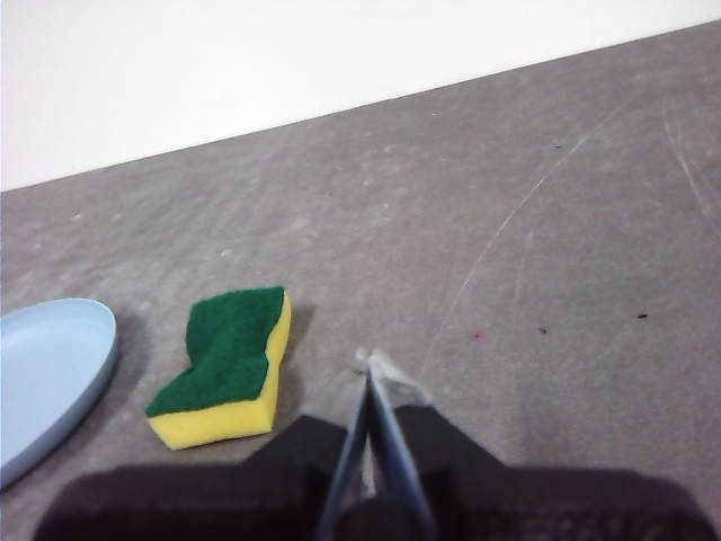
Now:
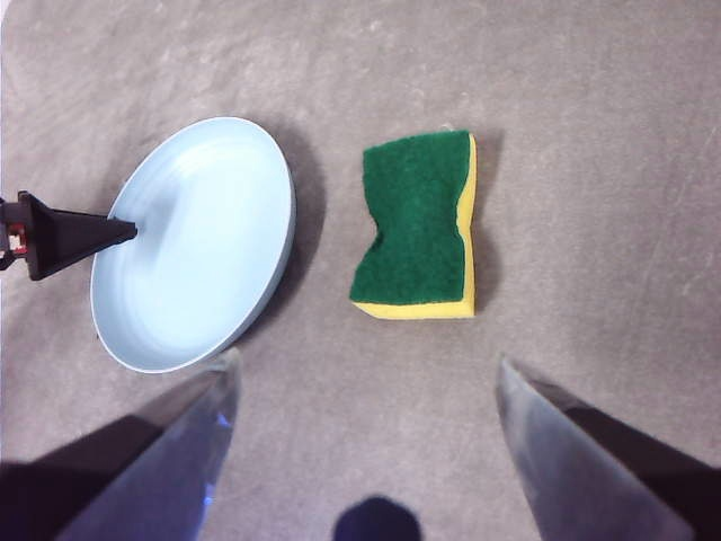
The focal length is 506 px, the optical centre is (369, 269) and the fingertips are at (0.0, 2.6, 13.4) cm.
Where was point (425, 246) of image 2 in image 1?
[232, 358]
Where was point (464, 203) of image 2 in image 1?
[275, 340]
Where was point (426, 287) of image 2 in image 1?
[226, 388]
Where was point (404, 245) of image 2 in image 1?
[213, 360]
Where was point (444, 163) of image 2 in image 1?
[261, 307]
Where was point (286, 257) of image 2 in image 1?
[89, 402]
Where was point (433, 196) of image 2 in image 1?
[246, 327]
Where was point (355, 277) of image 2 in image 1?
[157, 395]
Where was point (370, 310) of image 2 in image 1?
[165, 430]
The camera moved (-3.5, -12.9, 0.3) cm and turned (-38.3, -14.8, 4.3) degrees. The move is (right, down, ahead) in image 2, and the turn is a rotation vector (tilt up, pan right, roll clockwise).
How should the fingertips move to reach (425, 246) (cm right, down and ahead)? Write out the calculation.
In image 1: (232, 358)
Lens distortion: small
Corrected for the turn = (232, 358) rotated by (38.3, 14.8, -4.3) degrees = (357, 4)
Shift in y = 4 - 246 = -242 px
Pixels from centre = 4 - 269 = -265 px
Depth = (focal length * move down - pixels from centre * move ahead) / shift = (506 * (-12.9) - (-265) * 0.3) / (-242) = (-6527.4 - (-79.5)) / (-242) = -6447.9 / (-242) = 26.6 cm
Right of the camera = (x - centre x) * depth / focal length = (425 - 369) * 26.6 / 506 = 2.9 cm
Down from the camera = (y - centre y) * depth / focal length = (246 - 269) * 26.6 / 506 = -1.2 cm
From the fingertips = (right, down, depth) - fingertips = (2.9, -1.2, 26.6) - (0.0, 2.6, 13.4) = (2.9, -3.8, 13.2) cm
If I closed now, would that point be between the fingertips? no
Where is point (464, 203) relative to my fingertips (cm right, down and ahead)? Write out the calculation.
In image 1: (275, 340)
Lens distortion: small
Corrected for the turn = (275, 340) rotated by (38.3, 14.8, -4.3) degrees = (400, -24)
Shift in y = -24 - 203 = -227 px
Pixels from centre = -24 - 269 = -293 px
Depth = (focal length * move down - pixels from centre * move ahead) / shift = (506 * (-12.9) - (-293) * 0.3) / (-227) = (-6527.4 - (-87.9)) / (-227) = -6439.5 / (-227) = 28.4 cm
Right of the camera = (x - centre x) * depth / focal length = (464 - 369) * 28.4 / 506 = 5.3 cm
Down from the camera = (y - centre y) * depth / focal length = (203 - 269) * 28.4 / 506 = -3.7 cm
From the fingertips = (right, down, depth) - fingertips = (5.3, -3.7, 28.4) - (0.0, 2.6, 13.4) = (5.3, -6.3, 15.0) cm
If I closed now, would that point be between the fingertips? no
